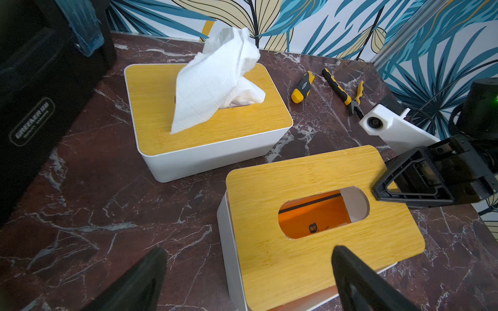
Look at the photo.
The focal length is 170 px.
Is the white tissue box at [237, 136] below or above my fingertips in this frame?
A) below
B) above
B
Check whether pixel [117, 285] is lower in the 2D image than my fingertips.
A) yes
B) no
A
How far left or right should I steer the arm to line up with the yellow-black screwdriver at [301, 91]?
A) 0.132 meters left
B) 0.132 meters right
B
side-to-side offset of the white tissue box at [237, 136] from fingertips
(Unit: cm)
1.4 centimeters left
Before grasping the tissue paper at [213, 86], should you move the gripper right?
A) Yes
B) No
B
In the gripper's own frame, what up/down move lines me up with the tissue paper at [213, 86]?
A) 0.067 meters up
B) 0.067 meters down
A
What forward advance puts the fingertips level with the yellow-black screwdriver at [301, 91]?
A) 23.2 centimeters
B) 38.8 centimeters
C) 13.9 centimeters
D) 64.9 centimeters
B
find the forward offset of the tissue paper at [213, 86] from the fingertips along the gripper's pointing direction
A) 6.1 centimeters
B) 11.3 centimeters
B
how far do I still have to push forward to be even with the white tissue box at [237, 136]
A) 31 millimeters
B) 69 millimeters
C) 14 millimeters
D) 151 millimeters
D
